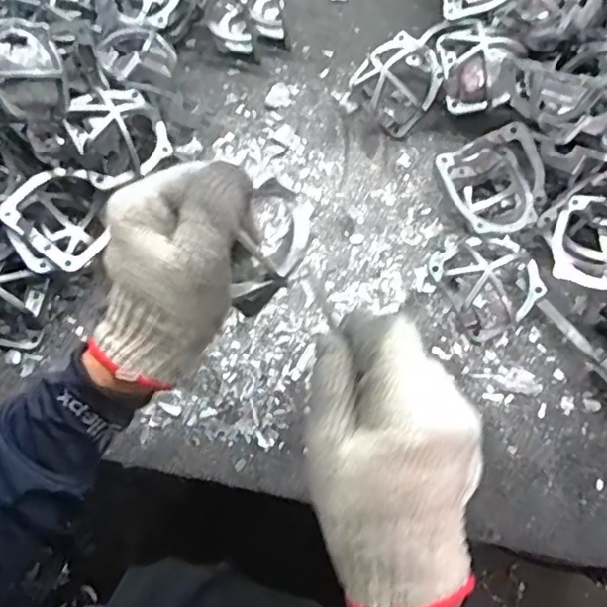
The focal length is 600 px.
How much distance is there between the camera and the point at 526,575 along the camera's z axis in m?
1.128

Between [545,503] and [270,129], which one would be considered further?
[270,129]

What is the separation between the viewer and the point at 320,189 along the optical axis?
0.567 meters

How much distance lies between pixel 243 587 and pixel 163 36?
53.2 centimetres

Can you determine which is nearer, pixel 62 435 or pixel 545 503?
pixel 62 435

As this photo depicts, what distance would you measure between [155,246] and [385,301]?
0.253 m

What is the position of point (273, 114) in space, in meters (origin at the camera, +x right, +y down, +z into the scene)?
(-0.030, -0.190, 0.600)

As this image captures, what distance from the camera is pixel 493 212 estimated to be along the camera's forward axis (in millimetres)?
545

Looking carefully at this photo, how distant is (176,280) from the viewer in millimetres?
317

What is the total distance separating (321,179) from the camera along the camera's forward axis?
571 millimetres

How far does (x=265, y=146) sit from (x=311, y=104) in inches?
2.56

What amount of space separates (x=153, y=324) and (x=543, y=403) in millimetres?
326

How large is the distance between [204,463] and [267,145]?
0.307m

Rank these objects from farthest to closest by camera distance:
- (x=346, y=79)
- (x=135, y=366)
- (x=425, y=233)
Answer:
(x=346, y=79), (x=425, y=233), (x=135, y=366)

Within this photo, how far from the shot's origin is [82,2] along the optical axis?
1.867 ft

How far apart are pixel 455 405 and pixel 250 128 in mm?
403

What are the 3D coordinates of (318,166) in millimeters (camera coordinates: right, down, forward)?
(14, -132, 576)

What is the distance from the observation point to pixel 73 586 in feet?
3.598

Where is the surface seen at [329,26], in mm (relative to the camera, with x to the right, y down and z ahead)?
(28, -298, 639)

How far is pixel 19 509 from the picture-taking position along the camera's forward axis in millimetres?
343

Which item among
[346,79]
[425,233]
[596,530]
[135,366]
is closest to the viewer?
[135,366]

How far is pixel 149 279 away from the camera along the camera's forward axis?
32.2 centimetres
